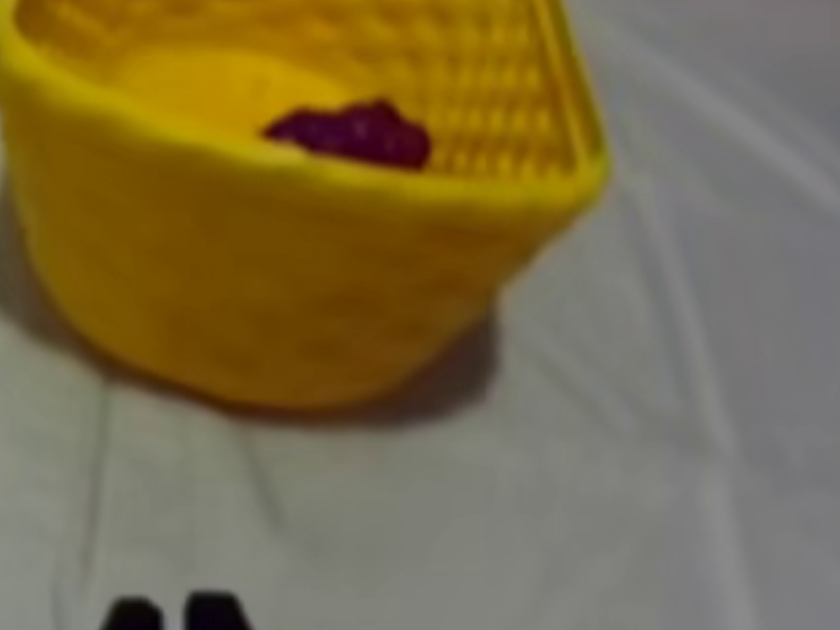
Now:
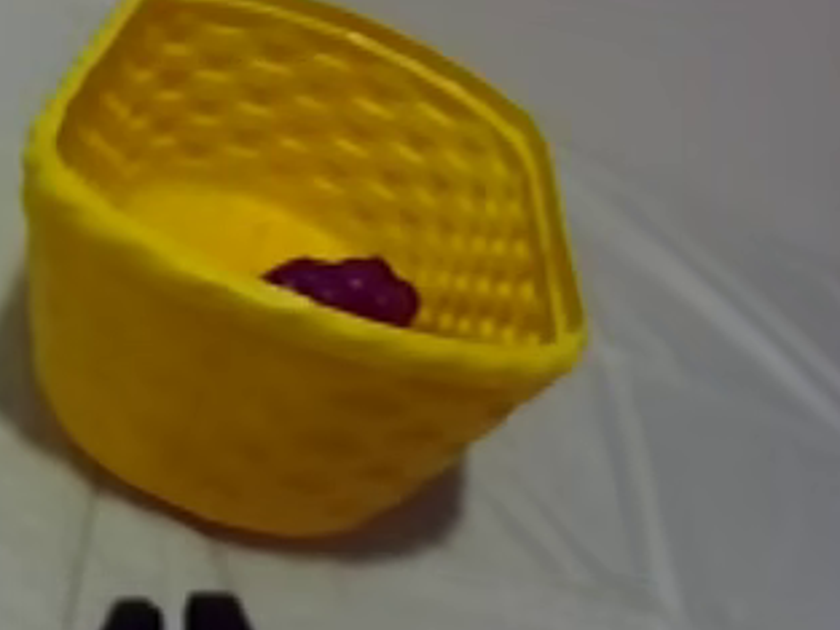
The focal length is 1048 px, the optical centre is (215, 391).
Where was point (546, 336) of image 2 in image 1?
[566, 167]
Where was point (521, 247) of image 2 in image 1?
[533, 76]
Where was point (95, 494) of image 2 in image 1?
[108, 386]
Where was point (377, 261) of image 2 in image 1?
[382, 105]
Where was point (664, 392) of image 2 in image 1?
[699, 218]
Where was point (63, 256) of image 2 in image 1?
[35, 136]
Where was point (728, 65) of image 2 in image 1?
out of view
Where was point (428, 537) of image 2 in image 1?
[464, 393]
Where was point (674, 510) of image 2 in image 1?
[722, 342]
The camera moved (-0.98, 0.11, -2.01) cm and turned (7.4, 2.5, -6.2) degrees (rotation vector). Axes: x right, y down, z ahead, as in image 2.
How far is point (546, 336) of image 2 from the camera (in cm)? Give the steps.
Same point in image 1: (566, 167)
Lens distortion: too large to triangulate
Estimated depth ≈ 33.4 cm
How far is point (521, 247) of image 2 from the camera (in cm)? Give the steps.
Same point in image 1: (533, 76)
Lens distortion: too large to triangulate
Estimated depth ≈ 38.4 cm
